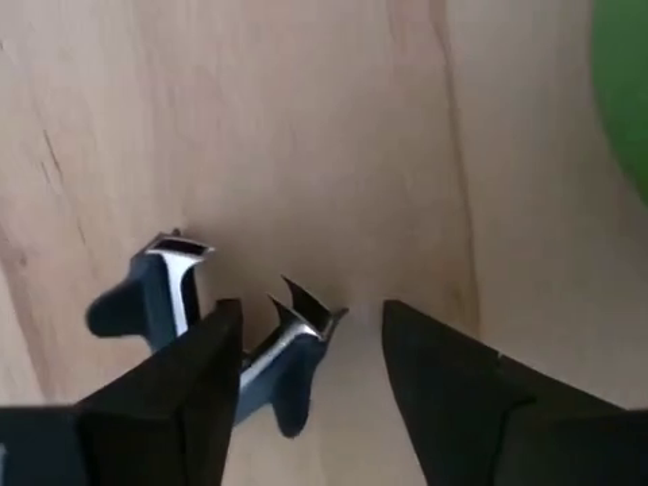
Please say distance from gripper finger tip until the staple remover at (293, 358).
~0.011 meters.

